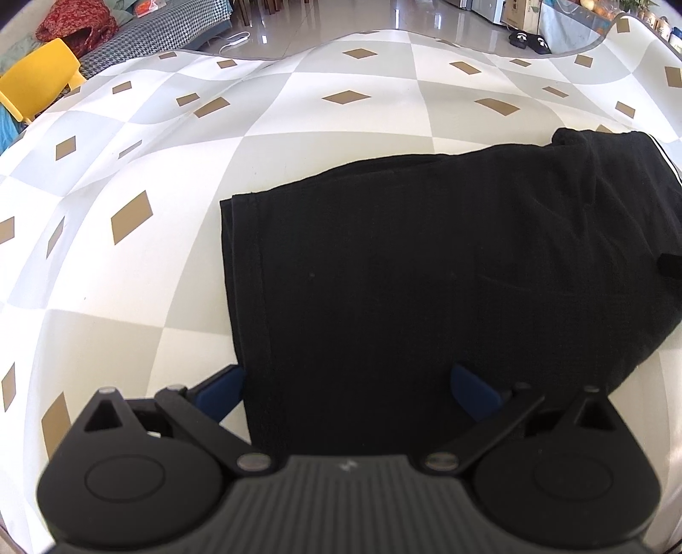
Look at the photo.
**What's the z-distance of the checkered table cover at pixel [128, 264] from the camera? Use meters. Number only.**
0.201

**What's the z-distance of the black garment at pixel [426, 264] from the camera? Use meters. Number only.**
0.175

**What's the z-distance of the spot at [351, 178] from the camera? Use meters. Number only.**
0.214

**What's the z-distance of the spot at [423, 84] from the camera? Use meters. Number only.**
0.344

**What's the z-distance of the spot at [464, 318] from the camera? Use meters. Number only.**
0.159

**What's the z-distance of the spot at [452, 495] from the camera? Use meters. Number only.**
0.049

